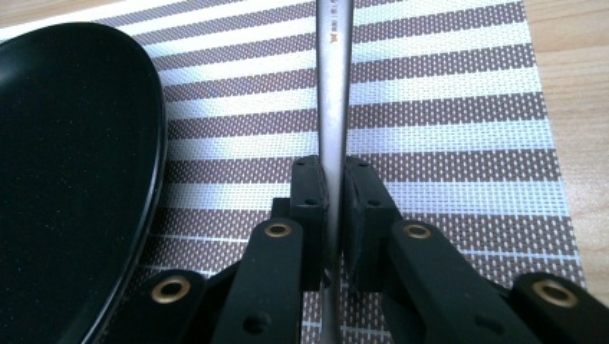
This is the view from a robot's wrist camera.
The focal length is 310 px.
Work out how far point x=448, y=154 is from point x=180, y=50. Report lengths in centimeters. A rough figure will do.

15 cm

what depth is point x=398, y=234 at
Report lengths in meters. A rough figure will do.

0.07 m

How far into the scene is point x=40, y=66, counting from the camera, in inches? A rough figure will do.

7 in

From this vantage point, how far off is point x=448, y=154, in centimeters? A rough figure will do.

11 cm

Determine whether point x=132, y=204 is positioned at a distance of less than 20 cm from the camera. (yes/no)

yes

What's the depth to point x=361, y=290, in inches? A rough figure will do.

3 in

